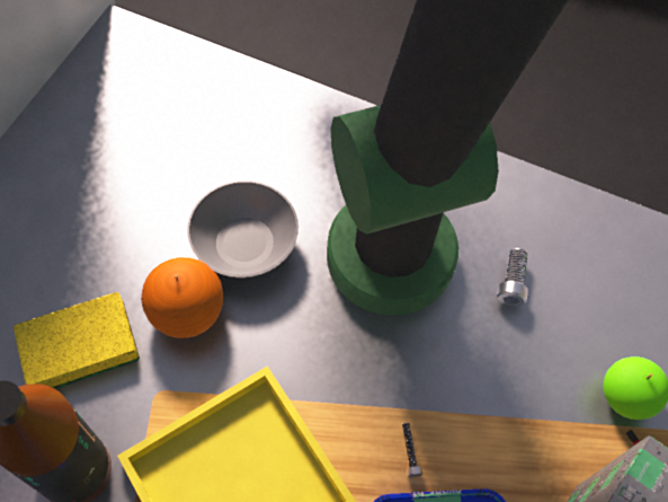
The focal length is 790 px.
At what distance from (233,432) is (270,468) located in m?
0.051

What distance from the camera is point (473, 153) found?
66.4 centimetres

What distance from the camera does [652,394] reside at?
75.4 cm

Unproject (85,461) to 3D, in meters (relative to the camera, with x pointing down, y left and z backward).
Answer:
(0.180, 0.213, -0.668)

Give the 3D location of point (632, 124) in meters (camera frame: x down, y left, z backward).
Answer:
(-0.286, -0.676, -1.820)

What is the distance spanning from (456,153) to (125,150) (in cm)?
47.1

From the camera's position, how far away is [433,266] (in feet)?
2.725

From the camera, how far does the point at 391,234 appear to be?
748 mm

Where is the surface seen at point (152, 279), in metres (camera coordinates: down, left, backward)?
(0.028, 0.179, -0.774)

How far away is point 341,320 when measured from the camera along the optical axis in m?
0.835

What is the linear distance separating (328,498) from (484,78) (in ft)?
1.423

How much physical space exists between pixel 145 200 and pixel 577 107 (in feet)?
4.090

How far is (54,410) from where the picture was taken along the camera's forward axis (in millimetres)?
608

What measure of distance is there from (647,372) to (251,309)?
0.396 metres

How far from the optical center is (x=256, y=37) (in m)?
1.908

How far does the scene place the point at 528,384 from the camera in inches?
31.89

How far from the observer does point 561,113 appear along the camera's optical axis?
1.828 metres
